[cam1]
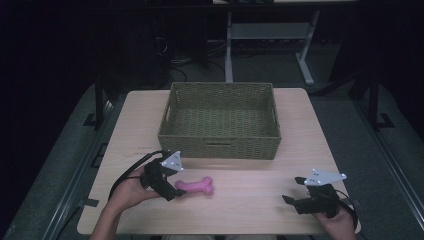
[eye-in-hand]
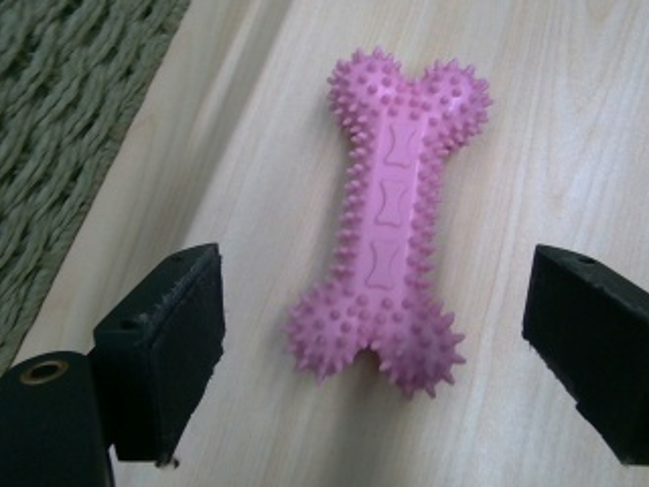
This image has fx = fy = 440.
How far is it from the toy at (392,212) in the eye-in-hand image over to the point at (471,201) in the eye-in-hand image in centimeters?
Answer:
Roughly 4.5 cm.
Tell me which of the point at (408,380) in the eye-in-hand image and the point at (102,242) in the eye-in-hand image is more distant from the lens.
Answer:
That's the point at (102,242) in the eye-in-hand image.
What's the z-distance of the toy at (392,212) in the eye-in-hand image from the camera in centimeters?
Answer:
14.2 cm, roughly.
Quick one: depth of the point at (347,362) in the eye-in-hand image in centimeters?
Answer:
Looks like 13.4 cm.
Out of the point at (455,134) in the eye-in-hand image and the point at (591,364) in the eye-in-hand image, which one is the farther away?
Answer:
I think the point at (455,134) in the eye-in-hand image.
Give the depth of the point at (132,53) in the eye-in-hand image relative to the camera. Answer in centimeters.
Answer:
It's roughly 17.0 cm from the lens.
